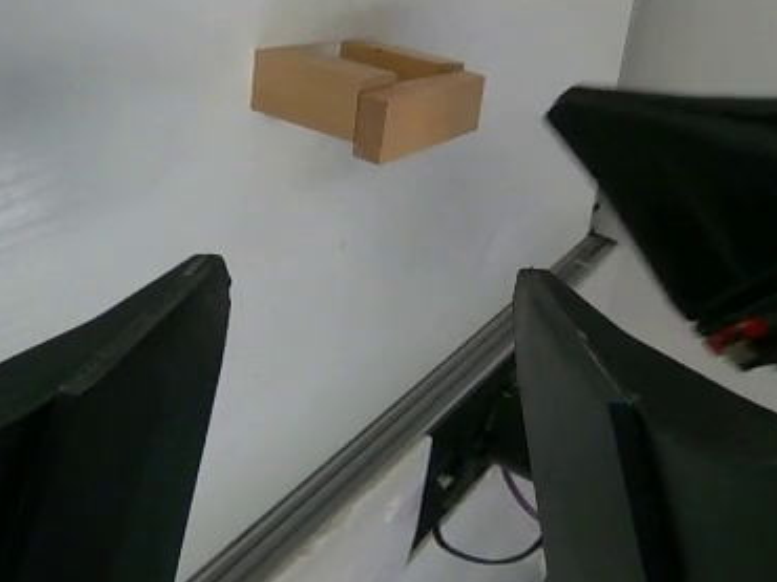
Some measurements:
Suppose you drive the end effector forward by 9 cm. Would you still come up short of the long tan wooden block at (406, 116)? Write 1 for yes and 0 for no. 1
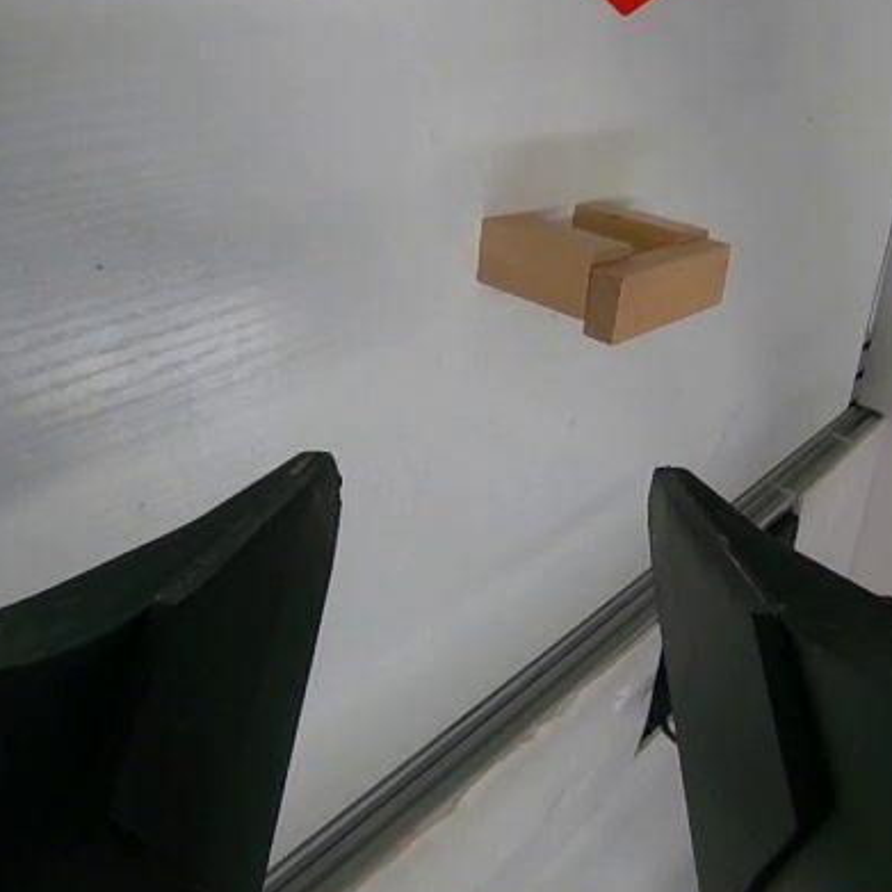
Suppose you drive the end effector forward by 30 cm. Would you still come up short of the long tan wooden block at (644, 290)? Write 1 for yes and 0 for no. 0
